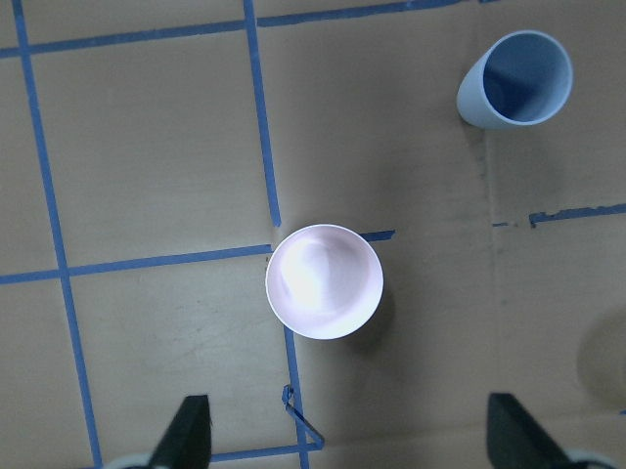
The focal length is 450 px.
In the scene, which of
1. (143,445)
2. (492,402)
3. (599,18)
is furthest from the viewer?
(143,445)

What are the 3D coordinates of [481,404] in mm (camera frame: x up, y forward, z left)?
(-197, 521, -190)

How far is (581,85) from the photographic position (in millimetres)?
482

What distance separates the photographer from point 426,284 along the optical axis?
50.5cm

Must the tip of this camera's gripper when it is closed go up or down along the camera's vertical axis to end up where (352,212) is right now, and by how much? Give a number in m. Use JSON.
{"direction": "up", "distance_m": 0.082}

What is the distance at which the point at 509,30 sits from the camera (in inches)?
18.67

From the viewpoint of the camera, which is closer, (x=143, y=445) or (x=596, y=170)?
(x=596, y=170)

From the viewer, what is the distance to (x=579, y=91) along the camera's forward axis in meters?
0.482

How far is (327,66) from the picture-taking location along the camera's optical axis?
1.561 feet

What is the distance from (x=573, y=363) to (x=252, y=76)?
0.481 meters

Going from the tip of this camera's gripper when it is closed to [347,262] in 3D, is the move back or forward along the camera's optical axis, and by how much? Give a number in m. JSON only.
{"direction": "forward", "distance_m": 0.333}

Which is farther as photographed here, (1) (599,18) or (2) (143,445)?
(2) (143,445)

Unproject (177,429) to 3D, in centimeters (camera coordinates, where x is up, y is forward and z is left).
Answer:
(-5.3, 12.2, 3.8)

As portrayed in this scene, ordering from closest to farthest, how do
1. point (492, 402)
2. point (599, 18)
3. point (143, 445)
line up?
point (492, 402) < point (599, 18) < point (143, 445)

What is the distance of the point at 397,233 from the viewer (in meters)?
0.498

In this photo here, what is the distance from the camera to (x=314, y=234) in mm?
475

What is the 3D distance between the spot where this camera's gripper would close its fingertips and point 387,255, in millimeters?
348

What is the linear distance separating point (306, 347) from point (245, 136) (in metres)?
0.243

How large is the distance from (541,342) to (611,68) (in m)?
0.308

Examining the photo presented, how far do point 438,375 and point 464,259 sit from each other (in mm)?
137

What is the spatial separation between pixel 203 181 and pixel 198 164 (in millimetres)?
19

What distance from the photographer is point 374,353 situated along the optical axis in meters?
0.513

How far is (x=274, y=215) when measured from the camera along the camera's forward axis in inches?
19.45

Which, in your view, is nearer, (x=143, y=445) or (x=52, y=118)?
(x=52, y=118)

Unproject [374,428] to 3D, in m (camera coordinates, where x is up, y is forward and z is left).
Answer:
(-0.226, 0.523, -0.066)

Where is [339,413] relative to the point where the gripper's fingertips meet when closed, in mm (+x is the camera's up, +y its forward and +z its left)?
(-149, 361, -14)

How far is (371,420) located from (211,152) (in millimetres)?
352
